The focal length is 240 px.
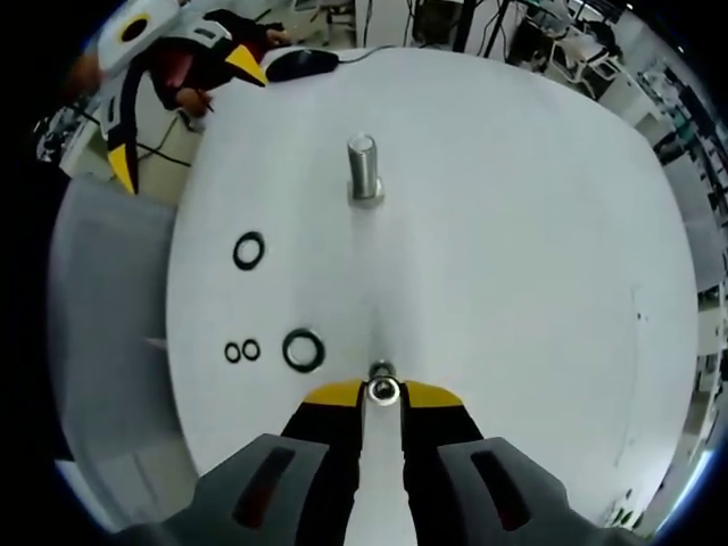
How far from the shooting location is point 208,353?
0.18 metres

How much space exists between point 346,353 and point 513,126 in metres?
0.33

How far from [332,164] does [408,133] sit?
88 mm

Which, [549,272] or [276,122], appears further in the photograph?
[276,122]

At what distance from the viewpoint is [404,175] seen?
208 millimetres

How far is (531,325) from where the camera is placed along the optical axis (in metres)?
0.18

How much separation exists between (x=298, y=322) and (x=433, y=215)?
144 millimetres

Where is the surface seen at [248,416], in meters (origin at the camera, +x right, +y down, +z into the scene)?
(-0.109, 0.122, 0.166)

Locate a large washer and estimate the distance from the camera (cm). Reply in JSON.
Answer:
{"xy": [304, 352], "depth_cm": 17.8}

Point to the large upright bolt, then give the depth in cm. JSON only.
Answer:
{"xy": [362, 167], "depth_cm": 15.5}

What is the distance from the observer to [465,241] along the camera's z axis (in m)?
0.19

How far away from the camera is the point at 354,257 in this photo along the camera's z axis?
0.632 ft

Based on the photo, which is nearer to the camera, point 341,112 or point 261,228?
point 261,228

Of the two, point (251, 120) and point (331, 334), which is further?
point (251, 120)

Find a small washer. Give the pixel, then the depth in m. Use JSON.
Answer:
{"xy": [383, 390], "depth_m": 0.123}

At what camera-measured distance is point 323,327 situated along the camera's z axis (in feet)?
0.60

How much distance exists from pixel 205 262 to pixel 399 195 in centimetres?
19.7

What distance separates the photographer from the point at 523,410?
16.2cm

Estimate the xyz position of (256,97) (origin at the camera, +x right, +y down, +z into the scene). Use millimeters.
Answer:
(-168, -262, 245)

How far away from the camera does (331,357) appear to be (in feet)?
0.58
